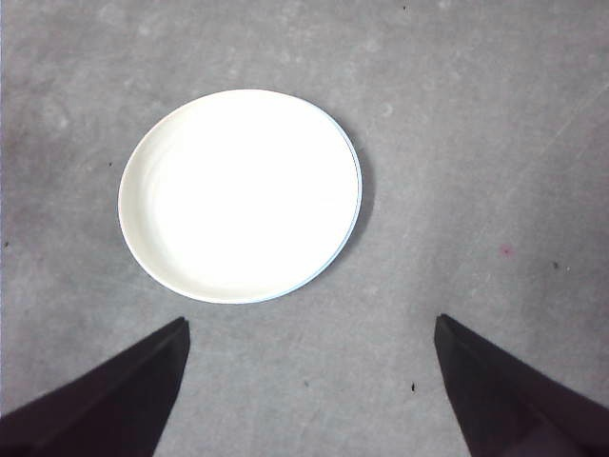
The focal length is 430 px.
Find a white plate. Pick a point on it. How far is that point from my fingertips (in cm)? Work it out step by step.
Where the fingertips would meet: at (315, 330), depth ≈ 12.3 cm
White plate: at (240, 192), depth ≈ 39.5 cm
Forward = object depth − fingertip depth = 39.5 − 12.3 = 27.2 cm
Right of the fingertips ≈ -6.7 cm
Down from the fingertips ≈ -6.1 cm
Distance = √(forward² + right² + down²) = √(27.2² + (-6.7)² + (-6.1)²) = 28.7 cm
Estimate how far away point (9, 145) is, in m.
0.448
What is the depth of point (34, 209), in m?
0.418
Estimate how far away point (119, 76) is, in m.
0.466
